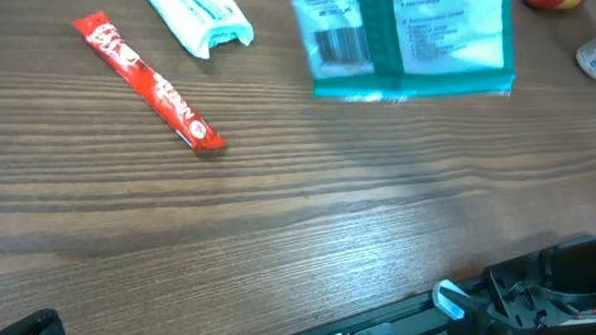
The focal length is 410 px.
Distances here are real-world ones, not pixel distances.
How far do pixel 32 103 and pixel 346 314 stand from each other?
0.294m

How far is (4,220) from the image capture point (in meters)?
0.249

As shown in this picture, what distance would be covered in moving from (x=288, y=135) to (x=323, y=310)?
0.159 m

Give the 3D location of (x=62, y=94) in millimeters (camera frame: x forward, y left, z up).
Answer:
(303, 182, 57)

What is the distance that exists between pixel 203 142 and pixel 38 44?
0.497ft

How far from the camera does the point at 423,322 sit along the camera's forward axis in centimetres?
34.7

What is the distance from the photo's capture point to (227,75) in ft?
1.265

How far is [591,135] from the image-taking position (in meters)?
0.655

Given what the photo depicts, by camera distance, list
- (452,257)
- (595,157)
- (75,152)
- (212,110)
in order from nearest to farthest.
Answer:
(75,152)
(212,110)
(452,257)
(595,157)

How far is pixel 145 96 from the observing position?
0.328 metres

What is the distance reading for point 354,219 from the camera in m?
0.381

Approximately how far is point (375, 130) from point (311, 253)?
0.165 meters

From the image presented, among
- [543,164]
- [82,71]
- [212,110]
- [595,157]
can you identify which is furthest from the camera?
[595,157]

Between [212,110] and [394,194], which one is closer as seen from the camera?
[212,110]

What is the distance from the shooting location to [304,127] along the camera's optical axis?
40.1 cm

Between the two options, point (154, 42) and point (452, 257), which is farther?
point (452, 257)

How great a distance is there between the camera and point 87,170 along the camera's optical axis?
28.8 centimetres

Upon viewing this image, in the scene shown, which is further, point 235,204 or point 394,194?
point 394,194

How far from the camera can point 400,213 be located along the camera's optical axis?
410 mm

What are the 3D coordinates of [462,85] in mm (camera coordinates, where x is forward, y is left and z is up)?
(281, -107, 54)

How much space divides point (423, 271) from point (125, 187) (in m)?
0.277

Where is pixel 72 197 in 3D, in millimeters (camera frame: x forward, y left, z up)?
(274, 159, -21)

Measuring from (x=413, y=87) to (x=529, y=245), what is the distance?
296 mm
